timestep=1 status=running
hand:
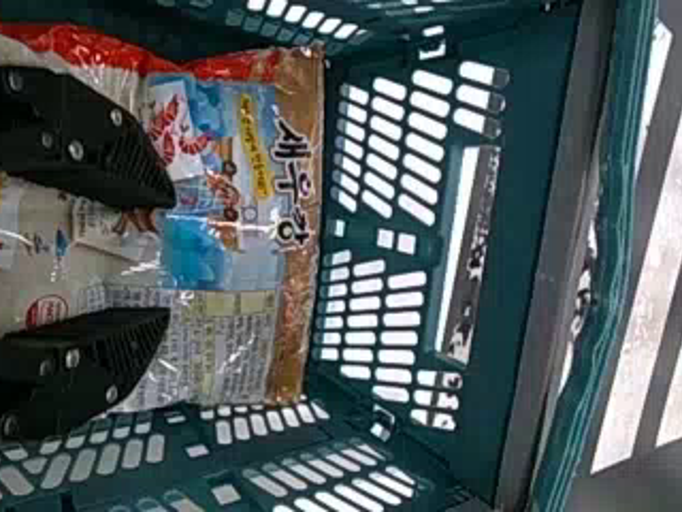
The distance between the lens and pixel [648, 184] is 8 ft.
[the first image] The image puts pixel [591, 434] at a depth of 8 ft.
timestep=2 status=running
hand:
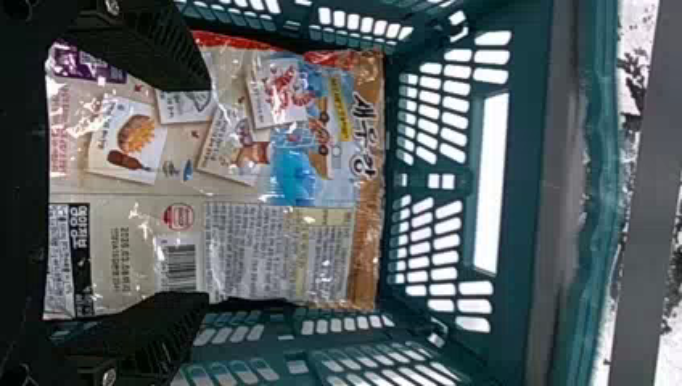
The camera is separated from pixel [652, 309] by 5 ft.
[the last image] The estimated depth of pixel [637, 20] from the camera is 5 ft.
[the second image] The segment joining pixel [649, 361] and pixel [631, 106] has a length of 4 ft.
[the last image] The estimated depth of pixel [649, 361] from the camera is 5 ft.
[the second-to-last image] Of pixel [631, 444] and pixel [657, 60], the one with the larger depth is pixel [631, 444].
